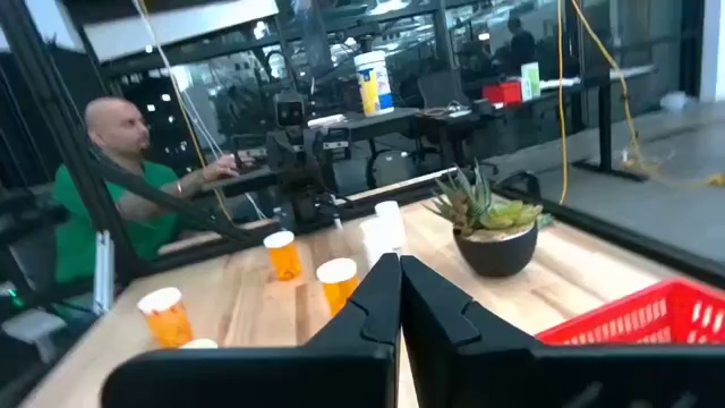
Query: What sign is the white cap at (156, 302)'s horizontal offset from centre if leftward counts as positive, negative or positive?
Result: positive
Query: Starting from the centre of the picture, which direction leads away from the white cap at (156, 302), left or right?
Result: right
